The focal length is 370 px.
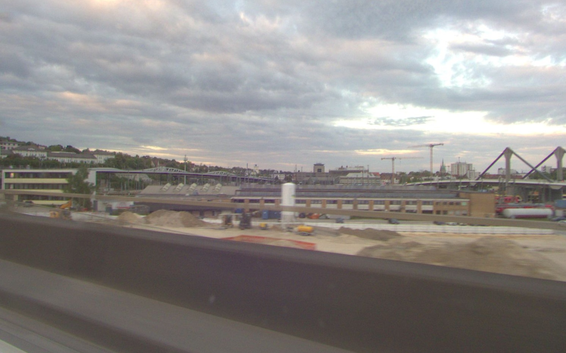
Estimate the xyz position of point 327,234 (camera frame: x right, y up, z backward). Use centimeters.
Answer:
(808, -1034, -6943)

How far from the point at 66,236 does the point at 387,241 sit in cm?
7440

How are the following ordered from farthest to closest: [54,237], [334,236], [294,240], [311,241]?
1. [334,236]
2. [311,241]
3. [294,240]
4. [54,237]

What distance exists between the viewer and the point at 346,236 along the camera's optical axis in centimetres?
6858

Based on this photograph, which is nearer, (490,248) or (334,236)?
(490,248)

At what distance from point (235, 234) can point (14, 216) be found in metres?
61.9

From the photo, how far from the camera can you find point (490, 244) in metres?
39.8

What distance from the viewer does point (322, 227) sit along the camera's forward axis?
75423 millimetres

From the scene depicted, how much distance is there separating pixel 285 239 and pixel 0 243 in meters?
51.8

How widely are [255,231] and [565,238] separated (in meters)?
66.0

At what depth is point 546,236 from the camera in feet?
272

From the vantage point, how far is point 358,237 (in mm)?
68617

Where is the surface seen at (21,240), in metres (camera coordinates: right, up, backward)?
(-3.74, -0.88, -5.20)

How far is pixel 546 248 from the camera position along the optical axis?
226ft

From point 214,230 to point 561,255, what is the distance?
5588 centimetres

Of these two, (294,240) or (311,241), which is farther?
(311,241)

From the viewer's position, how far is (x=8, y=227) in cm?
546

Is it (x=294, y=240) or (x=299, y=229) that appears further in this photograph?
(x=299, y=229)

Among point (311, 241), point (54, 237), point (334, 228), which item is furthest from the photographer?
point (334, 228)

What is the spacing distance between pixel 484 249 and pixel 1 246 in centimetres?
3893

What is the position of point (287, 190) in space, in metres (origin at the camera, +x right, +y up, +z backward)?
(0.86, -2.64, -75.12)

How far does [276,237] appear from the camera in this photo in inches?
2564

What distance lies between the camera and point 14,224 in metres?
5.42
